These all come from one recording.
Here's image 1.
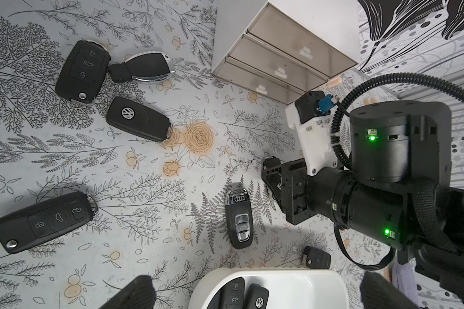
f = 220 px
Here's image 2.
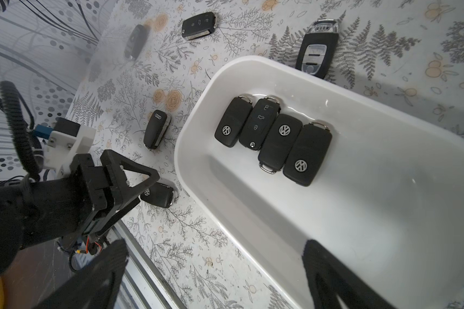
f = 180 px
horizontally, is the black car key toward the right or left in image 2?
right
